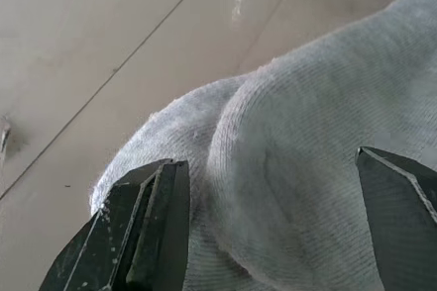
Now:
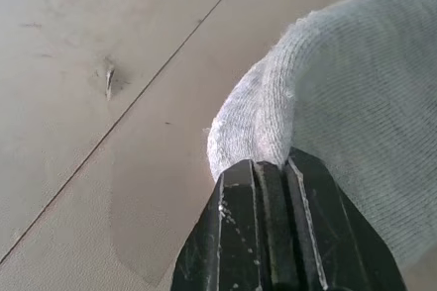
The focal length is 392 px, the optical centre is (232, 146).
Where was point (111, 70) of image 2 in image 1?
[6, 131]
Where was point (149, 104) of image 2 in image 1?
[48, 166]
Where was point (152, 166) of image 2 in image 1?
[45, 238]
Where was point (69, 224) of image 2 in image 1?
out of view
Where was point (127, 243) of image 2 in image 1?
out of view
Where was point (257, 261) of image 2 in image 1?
on the gripper
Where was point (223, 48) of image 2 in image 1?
[135, 99]
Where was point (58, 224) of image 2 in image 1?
out of view
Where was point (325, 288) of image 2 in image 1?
on the gripper
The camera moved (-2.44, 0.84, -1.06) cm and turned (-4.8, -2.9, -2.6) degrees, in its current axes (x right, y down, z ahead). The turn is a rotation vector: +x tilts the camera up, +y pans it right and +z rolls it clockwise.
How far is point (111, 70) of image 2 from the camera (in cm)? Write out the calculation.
Match in image 1: (6, 131)
Lens distortion: small
Without the rotation = (6, 131) rotated by (4.8, 2.9, 2.6) degrees = (32, 89)
Parallax in x = 32 - 111 = -79 px
Pixels from centre = 32 - 232 = -200 px
Depth = (focal length * move right - pixels from centre * move ahead) / parallax = (392 * (-2.44) - (-200) * (-1.06)) / (-79) = (-956.48 - 212) / (-79) = -1168.48 / (-79) = 14.8 cm
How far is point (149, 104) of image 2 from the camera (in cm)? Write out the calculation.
Match in image 1: (48, 166)
Lens distortion: small
Without the rotation = (48, 166) rotated by (4.8, 2.9, 2.6) degrees = (72, 125)
Parallax in x = 72 - 149 = -77 px
Pixels from centre = 72 - 232 = -160 px
Depth = (focal length * move right - pixels from centre * move ahead) / parallax = (392 * (-2.44) - (-160) * (-1.06)) / (-77) = (-956.48 - 169.6) / (-77) = -1126.08 / (-77) = 14.6 cm
